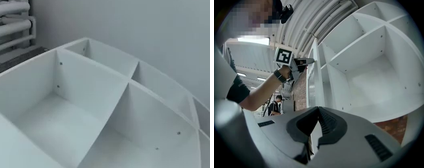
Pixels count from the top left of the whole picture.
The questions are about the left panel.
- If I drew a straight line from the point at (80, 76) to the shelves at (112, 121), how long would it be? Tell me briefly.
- Roughly 249 mm in a straight line.
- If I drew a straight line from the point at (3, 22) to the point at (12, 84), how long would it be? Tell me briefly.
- Roughly 1189 mm in a straight line.
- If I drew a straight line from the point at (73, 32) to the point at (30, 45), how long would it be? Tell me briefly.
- Roughly 584 mm in a straight line.
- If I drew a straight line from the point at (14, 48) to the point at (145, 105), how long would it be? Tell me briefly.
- Roughly 1384 mm in a straight line.
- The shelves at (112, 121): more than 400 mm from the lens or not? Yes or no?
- Yes
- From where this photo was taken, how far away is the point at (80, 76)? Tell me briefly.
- Close to 534 mm.
